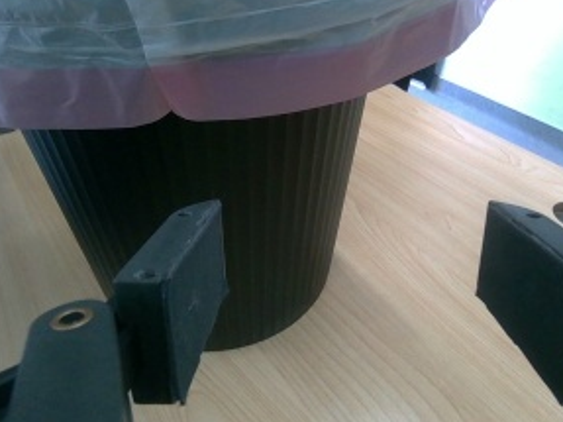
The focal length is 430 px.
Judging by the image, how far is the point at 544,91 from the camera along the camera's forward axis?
1.622 meters

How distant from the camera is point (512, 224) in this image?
8.7cm

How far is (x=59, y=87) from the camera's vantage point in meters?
0.144

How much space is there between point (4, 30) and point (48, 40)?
0.015 meters

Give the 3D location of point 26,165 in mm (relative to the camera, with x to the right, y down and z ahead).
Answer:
(-283, -51, 495)

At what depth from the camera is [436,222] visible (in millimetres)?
428

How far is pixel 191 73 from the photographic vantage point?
0.130 m

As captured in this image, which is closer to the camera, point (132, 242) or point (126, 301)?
point (126, 301)

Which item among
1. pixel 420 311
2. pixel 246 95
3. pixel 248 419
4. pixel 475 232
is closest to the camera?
pixel 246 95

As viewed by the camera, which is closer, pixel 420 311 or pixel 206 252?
pixel 206 252

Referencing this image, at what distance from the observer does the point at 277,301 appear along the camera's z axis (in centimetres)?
29.6

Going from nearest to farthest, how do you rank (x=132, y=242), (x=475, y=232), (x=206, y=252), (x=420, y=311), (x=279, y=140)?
(x=206, y=252) → (x=279, y=140) → (x=132, y=242) → (x=420, y=311) → (x=475, y=232)

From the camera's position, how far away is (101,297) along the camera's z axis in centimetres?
35.4

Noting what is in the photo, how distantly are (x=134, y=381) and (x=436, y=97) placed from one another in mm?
2121

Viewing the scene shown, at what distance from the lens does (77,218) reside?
9.50 inches

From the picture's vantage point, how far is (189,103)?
0.138 metres

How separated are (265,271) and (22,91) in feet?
0.531

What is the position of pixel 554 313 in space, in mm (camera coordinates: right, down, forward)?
(50, 19, 73)

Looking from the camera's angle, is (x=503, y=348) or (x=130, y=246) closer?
(x=130, y=246)

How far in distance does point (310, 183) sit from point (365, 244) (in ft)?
0.618

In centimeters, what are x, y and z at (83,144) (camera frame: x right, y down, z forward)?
(-8.6, -2.9, 19.2)

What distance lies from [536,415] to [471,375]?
0.152 ft
